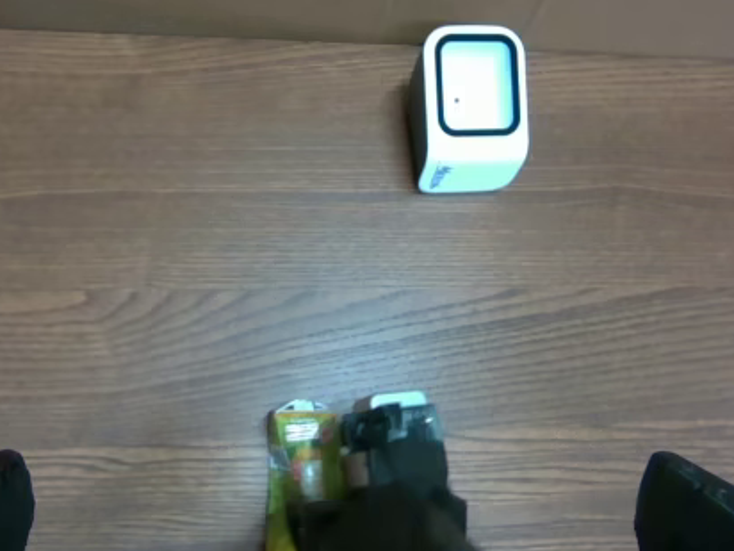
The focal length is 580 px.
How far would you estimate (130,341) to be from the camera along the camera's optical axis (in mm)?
449

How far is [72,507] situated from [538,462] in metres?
0.36

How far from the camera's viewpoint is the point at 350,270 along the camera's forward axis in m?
0.50

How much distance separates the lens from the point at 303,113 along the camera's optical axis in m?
0.54

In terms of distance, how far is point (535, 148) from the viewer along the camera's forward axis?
575mm

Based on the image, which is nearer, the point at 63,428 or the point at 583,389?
the point at 63,428

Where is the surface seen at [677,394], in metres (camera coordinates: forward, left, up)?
(0.522, -0.271, -0.105)

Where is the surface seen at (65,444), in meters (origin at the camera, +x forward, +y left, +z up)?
(0.417, 0.227, -0.127)

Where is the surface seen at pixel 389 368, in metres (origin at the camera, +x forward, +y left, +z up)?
(0.482, -0.017, -0.077)

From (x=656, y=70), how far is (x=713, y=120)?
0.257 feet

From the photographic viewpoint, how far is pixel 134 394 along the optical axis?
0.44 meters

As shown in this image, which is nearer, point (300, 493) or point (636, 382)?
point (300, 493)

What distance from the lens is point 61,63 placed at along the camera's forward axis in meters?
0.51

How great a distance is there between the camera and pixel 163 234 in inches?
18.93

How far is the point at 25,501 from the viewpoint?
92 millimetres

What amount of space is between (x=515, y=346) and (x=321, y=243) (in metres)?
0.19

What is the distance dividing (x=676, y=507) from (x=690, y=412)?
1.631 ft

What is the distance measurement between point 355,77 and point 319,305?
23.2 centimetres

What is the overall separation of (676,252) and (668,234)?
1.8cm

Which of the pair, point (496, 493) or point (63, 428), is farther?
point (496, 493)

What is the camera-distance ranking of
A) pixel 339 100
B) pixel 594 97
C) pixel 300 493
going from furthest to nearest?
pixel 594 97
pixel 339 100
pixel 300 493

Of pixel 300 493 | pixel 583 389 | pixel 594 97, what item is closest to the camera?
pixel 300 493

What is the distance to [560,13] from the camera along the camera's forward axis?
568mm
